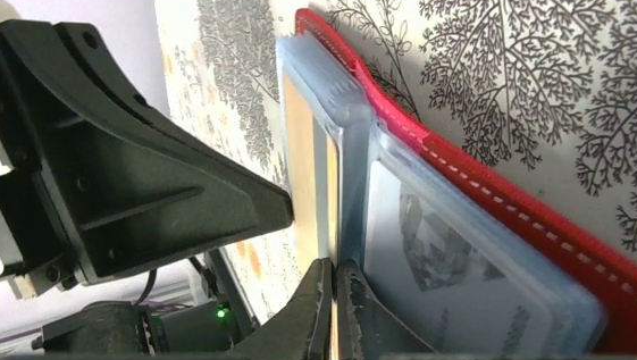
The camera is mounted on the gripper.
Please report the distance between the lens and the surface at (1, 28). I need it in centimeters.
Measured from the camera, the surface at (1, 28) is 17.2 cm away.

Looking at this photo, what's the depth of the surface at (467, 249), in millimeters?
The surface at (467, 249) has a depth from the camera of 95 mm.

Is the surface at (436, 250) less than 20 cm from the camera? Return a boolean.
True

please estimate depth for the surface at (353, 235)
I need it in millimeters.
The range from the camera to the surface at (353, 235) is 145 mm.

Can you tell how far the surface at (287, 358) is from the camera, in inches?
Seen from the camera, the surface at (287, 358) lies at a depth of 2.9 in.

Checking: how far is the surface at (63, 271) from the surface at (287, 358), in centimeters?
The actual distance between the surface at (63, 271) and the surface at (287, 358) is close to 14.6 cm.

